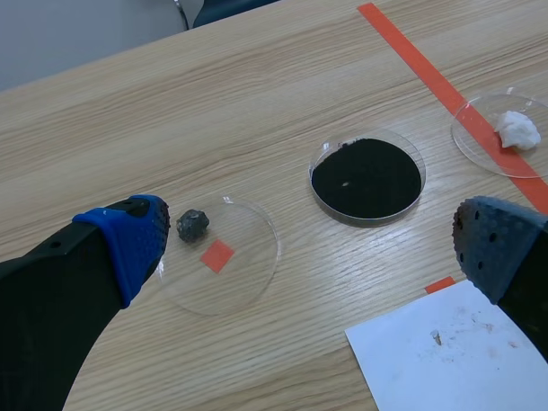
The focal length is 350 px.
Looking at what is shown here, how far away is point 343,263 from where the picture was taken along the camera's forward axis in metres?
0.24

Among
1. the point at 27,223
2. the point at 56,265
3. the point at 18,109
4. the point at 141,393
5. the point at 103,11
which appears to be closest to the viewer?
the point at 56,265

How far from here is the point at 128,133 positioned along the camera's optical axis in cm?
34.6

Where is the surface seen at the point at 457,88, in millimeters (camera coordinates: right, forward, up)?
(167, 317, 106)

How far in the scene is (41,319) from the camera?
0.219 feet

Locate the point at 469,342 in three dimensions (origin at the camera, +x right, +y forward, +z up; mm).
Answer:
(117, 207, -82)

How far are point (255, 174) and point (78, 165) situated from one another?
0.17 m

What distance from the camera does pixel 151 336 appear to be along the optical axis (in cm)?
23.7

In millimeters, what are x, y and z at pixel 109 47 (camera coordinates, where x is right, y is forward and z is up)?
(-434, 937, 417)

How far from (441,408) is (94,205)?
29.4 cm

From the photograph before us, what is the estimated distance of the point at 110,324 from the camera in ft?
0.81

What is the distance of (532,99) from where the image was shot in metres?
0.30

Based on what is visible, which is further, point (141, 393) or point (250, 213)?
point (250, 213)

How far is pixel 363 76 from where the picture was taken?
0.34m

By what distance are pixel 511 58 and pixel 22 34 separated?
981 mm

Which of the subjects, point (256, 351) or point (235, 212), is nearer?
point (256, 351)

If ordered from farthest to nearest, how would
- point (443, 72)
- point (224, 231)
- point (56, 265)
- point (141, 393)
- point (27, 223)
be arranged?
point (443, 72) → point (27, 223) → point (224, 231) → point (141, 393) → point (56, 265)

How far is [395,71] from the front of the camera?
0.34m

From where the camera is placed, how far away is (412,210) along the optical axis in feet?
0.85

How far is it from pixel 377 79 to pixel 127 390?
0.33m

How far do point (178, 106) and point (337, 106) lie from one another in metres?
0.16

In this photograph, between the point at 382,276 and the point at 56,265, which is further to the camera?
the point at 382,276

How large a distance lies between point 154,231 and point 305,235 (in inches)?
6.70
